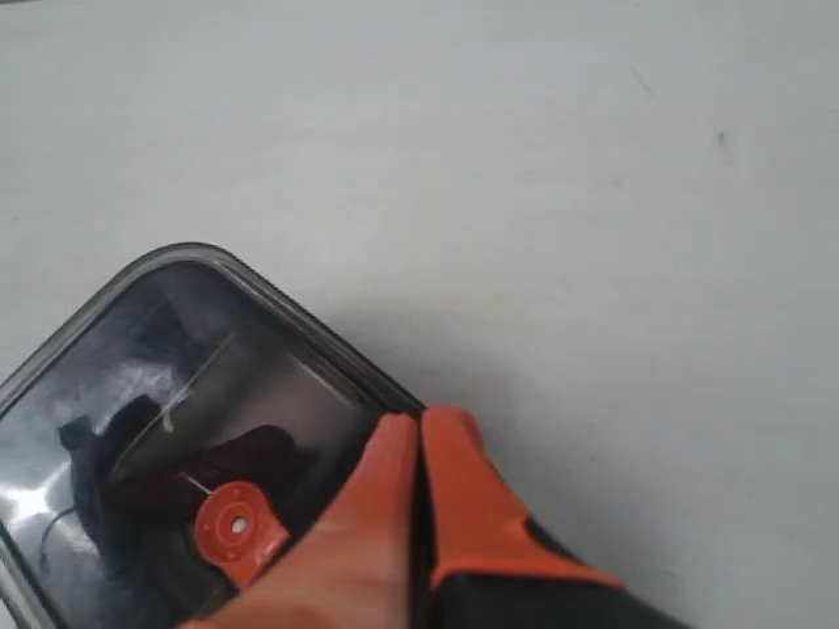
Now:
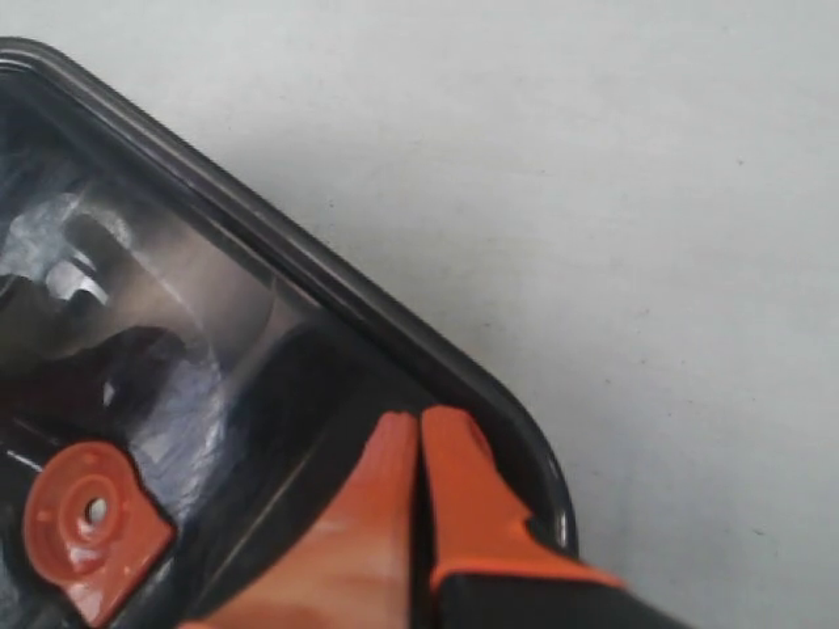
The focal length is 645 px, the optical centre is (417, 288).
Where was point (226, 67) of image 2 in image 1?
[309, 278]
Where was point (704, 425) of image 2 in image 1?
[610, 515]
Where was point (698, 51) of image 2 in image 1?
[603, 276]
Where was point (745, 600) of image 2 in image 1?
out of view
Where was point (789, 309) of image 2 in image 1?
[663, 439]
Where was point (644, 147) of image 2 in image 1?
[571, 334]
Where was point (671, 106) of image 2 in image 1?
[588, 309]
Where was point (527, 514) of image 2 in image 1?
on the gripper
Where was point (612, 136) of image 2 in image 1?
[552, 327]
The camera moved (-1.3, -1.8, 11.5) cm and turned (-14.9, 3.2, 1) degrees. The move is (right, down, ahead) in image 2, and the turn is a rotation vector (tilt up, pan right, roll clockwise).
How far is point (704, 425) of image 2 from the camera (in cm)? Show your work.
In image 1: (610, 515)
Lens distortion: small
Without the rotation = (610, 515) rotated by (14.9, -3.2, -1) degrees = (564, 334)
Disparity in x = 564 - 704 = -140 px
Pixels from centre = 564 - 417 = 147 px
Depth = (focal length * move right - pixels from centre * move ahead) / disparity = (645 * (-1.3) - 147 * 11.5) / (-140) = (-838.5 - 1690.5) / (-140) = -2529 / (-140) = 18.1 cm
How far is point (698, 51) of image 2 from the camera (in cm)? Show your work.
In image 1: (603, 276)
Lens distortion: small
Without the rotation = (603, 276) rotated by (14.9, -3.2, -1) degrees = (569, 102)
Disparity in x = 569 - 698 = -129 px
Pixels from centre = 569 - 417 = 152 px
Depth = (focal length * move right - pixels from centre * move ahead) / disparity = (645 * (-1.3) - 152 * 11.5) / (-129) = (-838.5 - 1748) / (-129) = -2586.5 / (-129) = 20.1 cm
